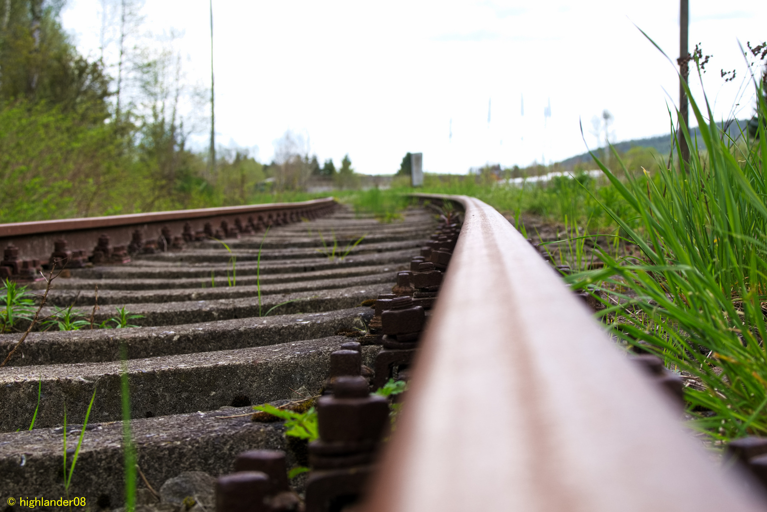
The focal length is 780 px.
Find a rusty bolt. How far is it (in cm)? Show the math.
Position in the image: (351, 412)
Opposite edges: (316, 417), (388, 407)
Size in the image = √((388 - 316)² + (417 - 407)²) = 73 px
Physical size ≈ 4.5 cm
Distance from the camera = focal length · physical size / size in the image = 780 · 4.5 / 73 = 48.1 cm
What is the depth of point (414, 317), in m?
0.662
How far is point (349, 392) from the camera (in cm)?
50.2
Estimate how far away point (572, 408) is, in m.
0.393
